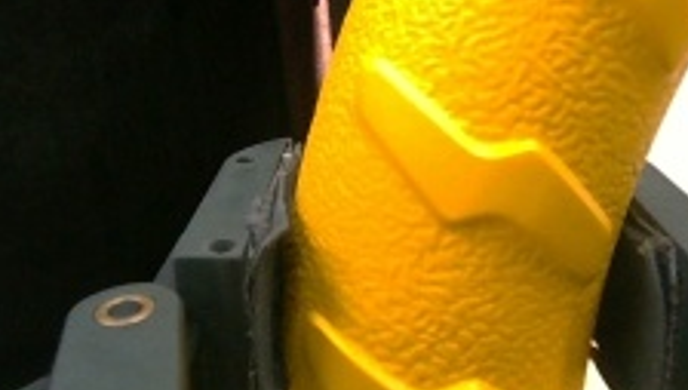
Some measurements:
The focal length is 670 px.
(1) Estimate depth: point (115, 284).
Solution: The depth is 116.1 cm.
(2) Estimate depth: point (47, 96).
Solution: The depth is 104.4 cm.
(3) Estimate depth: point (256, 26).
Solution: The depth is 128.8 cm.
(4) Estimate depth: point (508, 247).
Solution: The depth is 6.6 cm.
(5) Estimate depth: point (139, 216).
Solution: The depth is 117.3 cm.
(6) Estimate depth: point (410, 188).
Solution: The depth is 6.7 cm.
